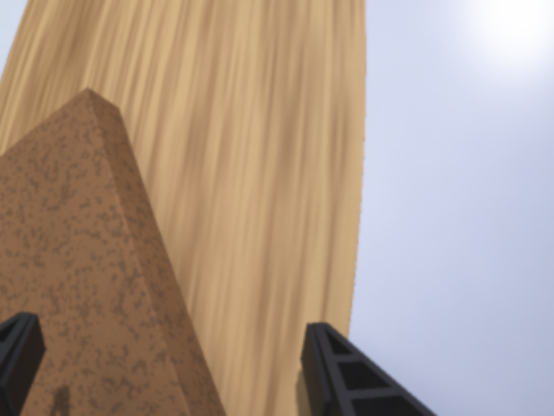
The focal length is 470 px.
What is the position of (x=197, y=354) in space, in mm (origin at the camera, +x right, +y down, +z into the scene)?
(-25, 48, 148)

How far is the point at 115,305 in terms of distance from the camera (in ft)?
0.463

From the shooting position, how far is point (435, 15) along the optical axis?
0.506ft

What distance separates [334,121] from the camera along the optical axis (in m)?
0.158

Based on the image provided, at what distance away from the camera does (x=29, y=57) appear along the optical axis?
224 millimetres

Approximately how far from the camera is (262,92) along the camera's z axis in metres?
0.169

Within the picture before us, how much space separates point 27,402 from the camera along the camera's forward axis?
143 mm

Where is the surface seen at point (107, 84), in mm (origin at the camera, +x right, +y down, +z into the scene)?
(-75, -55, 197)

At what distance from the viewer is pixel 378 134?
152 millimetres

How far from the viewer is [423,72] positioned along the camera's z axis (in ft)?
0.496

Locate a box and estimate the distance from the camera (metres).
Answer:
(92,305), 0.144 metres
